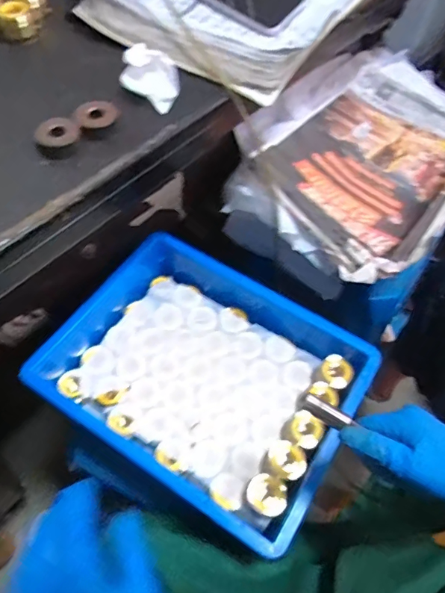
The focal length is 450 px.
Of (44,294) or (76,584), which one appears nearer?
(76,584)

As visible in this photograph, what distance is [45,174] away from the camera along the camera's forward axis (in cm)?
41.5

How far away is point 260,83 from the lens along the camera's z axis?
1.568ft

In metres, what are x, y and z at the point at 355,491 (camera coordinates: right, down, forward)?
(0.158, 0.232, 0.531)

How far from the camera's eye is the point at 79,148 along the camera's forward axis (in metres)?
0.423

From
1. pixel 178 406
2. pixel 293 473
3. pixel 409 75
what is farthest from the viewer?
pixel 409 75

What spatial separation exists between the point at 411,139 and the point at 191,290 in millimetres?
425

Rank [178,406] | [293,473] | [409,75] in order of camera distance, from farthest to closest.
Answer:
[409,75], [178,406], [293,473]

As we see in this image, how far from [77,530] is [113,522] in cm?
2.9

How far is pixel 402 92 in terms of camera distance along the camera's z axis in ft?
2.405

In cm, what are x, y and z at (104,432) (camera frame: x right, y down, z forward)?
(-12.9, 14.7, 48.6)

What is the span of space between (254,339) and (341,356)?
0.116 meters

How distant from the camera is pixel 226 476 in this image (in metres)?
0.509

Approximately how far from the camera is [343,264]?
22.94 inches

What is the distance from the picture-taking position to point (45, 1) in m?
0.527

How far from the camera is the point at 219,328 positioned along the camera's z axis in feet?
1.993

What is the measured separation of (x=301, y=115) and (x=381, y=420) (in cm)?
49.2

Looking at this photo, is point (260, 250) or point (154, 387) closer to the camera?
point (154, 387)

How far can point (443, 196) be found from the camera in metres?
0.643

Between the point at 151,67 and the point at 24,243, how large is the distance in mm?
222

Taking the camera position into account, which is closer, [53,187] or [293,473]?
[53,187]

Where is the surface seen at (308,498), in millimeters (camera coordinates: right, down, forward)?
(87, 204, 450)

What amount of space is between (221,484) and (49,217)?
1.112ft
